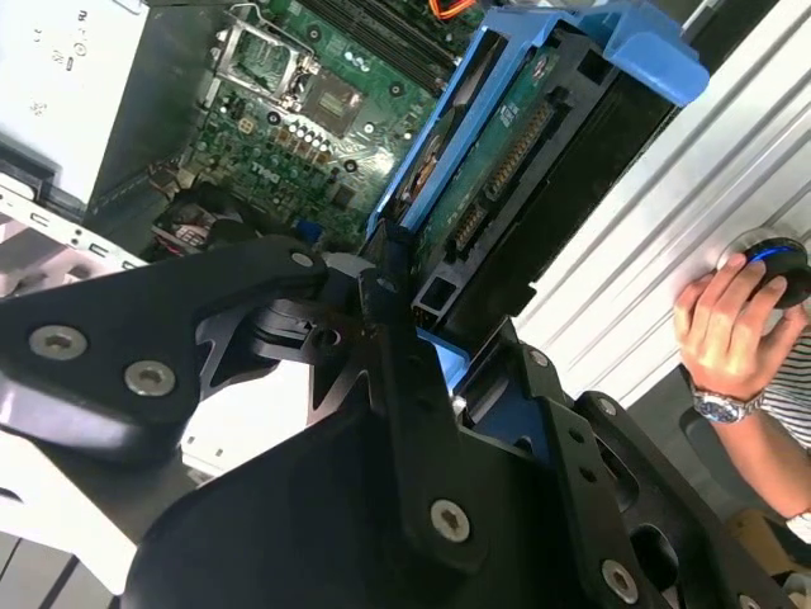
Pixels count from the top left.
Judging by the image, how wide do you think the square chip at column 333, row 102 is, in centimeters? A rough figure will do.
4 centimeters
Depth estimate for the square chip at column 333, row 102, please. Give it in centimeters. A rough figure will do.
41 centimeters
